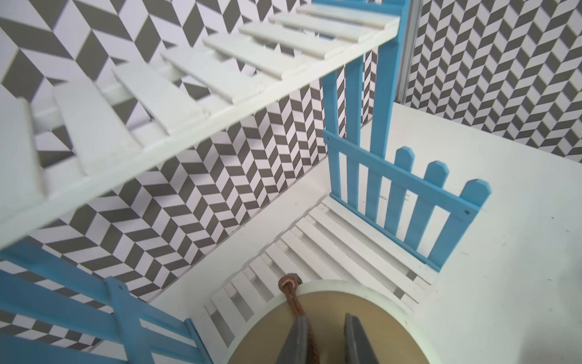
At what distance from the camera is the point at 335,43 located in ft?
0.533

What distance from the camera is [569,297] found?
0.816 ft

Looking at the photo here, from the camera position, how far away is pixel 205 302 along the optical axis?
1.105 ft

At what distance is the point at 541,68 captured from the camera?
0.415 meters

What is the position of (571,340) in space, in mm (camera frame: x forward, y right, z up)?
(221, 336, -177)

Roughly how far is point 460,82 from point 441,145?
191 mm

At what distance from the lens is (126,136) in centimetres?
10.3

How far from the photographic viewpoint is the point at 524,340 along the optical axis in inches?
9.13

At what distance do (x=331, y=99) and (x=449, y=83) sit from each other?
1.498 feet

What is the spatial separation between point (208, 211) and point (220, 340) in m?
0.171

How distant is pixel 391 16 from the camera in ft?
0.598

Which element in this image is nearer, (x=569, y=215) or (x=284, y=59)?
(x=284, y=59)

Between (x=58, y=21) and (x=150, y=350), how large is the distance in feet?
0.846

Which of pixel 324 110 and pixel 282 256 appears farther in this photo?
pixel 282 256

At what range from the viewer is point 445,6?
19.28 inches

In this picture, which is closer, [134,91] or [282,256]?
[134,91]

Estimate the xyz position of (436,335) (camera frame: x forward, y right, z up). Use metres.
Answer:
(0.254, 0.183, -0.180)

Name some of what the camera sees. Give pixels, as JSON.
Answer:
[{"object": "brown cord", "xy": [296, 303]}]
